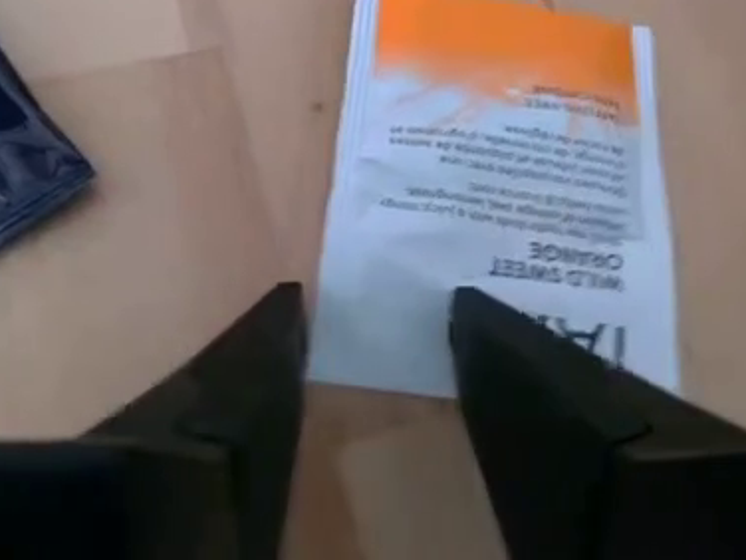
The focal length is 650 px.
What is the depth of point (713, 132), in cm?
10.7
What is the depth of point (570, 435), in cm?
6.5
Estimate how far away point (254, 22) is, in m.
0.103
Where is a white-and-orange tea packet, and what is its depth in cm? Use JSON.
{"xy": [498, 199], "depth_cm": 9.9}
